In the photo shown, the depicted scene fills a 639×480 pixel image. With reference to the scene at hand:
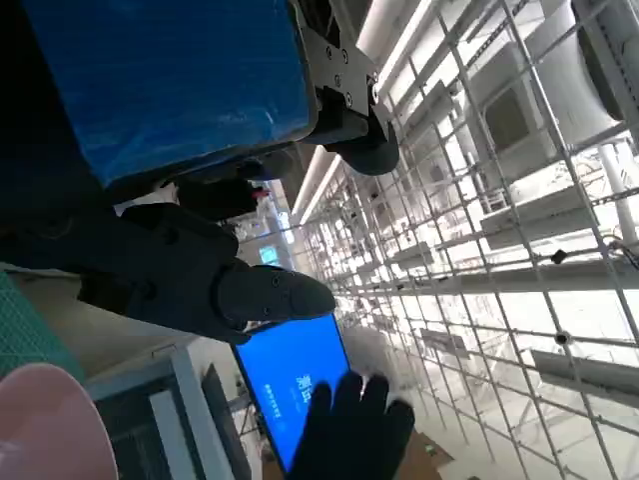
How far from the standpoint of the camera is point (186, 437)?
3.626ft

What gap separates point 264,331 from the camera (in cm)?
115.7

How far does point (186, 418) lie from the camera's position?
1114 mm

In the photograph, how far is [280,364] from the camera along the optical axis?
3.827ft

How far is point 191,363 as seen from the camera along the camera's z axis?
3.739 feet

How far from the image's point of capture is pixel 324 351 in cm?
121.2

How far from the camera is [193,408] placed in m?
1.106

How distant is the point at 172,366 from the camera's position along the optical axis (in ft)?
3.773

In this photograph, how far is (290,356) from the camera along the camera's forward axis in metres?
1.176
